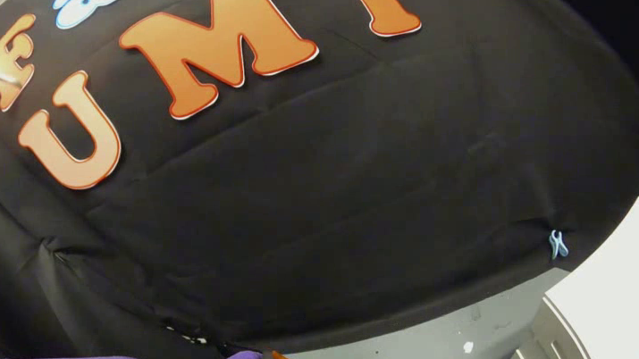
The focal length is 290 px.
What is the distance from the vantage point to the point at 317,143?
699 mm

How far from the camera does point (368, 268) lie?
2.904 ft

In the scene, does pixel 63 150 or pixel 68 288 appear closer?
pixel 63 150

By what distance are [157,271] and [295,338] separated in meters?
0.652

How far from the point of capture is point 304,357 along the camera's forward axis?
3.443 ft

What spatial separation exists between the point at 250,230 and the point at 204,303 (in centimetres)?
39.3

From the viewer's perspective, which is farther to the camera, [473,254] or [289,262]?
[473,254]

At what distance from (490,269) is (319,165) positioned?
0.870 m

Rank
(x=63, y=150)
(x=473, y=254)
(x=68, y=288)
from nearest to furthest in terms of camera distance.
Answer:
(x=63, y=150), (x=68, y=288), (x=473, y=254)

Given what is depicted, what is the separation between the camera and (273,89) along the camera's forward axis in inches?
25.03

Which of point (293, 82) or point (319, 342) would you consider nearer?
point (293, 82)

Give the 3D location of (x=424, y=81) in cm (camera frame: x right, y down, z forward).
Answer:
(28.0, -29.3, 67.4)

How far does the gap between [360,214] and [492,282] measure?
738 mm

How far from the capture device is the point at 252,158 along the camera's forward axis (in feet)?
2.243

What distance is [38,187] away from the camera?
56.2 centimetres

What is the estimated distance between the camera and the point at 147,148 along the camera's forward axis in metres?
0.614

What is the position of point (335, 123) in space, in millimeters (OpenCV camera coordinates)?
(43, -154, 690)

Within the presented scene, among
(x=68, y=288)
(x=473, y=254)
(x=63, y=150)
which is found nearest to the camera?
(x=63, y=150)

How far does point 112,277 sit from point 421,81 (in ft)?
3.843

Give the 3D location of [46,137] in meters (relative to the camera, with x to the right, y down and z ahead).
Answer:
(-0.710, -0.185, 0.510)

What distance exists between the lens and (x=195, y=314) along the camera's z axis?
0.875 metres

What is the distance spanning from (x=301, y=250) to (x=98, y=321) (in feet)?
2.466

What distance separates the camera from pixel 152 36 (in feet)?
1.696
